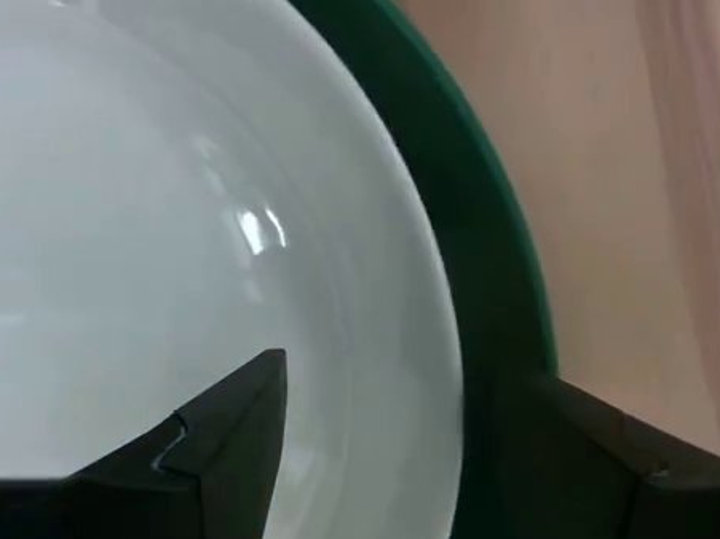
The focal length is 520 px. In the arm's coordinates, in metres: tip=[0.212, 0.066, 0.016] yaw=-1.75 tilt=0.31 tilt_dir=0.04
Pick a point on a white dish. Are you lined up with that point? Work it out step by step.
White dish: at (136, 216)
Where the gripper would land: (399, 361)
Gap right in the picture ≈ -0.067 m
Gap up in the picture ≈ 0.035 m
Picture right, in the arm's axes = (cos(yaw), sin(yaw)) = (cos(-1.75), sin(-1.75)) = (-0.178, -0.984)
Picture up, in the arm's axes = (-sin(yaw), cos(yaw)) = (0.984, -0.178)
Move = gap right * picture right + gap up * picture up = -0.067 * (-0.178, -0.984) + 0.035 * (0.984, -0.178) = (0.046, 0.060) m
Target = tip + move = (0.212, 0.066) + (0.046, 0.060) = (0.258, 0.126) m
Distance to move = sqrt(0.046^2 + 0.060^2) = 0.076 m
Lined up (within 0.02 m)? 0.076 >= 0.02, so no
